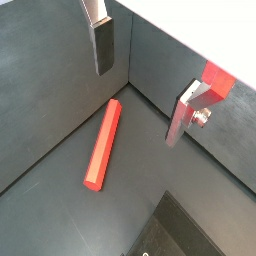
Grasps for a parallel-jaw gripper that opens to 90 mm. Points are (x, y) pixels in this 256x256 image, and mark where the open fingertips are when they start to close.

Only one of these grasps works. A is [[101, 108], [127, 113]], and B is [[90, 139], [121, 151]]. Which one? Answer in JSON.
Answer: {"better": "B", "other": "off_balance"}

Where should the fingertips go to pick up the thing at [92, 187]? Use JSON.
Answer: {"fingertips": [[94, 139], [117, 147]]}

